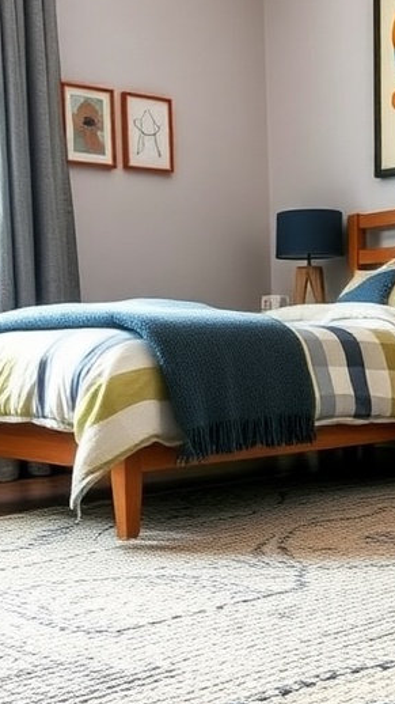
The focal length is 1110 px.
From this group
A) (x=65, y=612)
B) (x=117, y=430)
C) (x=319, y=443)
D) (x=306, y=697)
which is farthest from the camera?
(x=319, y=443)

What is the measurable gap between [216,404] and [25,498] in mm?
1124

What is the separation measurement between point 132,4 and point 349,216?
4.19 feet

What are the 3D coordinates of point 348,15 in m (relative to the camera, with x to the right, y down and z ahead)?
(0.66, -1.45, 5.03)

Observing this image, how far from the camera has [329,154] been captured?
5.14 m

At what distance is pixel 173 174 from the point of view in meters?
5.08

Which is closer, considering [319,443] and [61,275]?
[319,443]

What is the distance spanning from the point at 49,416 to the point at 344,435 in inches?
34.1

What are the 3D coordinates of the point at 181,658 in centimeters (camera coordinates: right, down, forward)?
(-2, 44, 156)

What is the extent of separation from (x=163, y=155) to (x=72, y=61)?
57 centimetres

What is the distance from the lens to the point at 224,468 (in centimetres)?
394

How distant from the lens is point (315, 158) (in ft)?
17.1

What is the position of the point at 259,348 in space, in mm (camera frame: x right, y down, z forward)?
(161, -8, 2872)

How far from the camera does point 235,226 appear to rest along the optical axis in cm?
534

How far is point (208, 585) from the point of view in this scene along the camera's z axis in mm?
2084

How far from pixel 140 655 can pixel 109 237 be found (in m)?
3.39

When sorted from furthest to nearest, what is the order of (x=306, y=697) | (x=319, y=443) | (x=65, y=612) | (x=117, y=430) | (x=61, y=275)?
1. (x=61, y=275)
2. (x=319, y=443)
3. (x=117, y=430)
4. (x=65, y=612)
5. (x=306, y=697)

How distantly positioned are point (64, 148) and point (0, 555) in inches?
95.3

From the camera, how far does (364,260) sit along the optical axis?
481 centimetres

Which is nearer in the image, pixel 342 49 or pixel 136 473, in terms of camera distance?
pixel 136 473

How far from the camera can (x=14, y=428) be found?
3.16 m

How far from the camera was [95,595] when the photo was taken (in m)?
2.02
